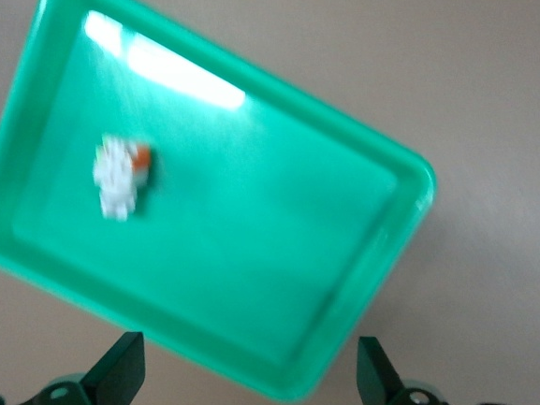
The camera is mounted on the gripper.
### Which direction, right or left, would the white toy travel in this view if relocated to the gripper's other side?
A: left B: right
B: right

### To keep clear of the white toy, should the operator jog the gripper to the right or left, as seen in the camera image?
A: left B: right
B: right

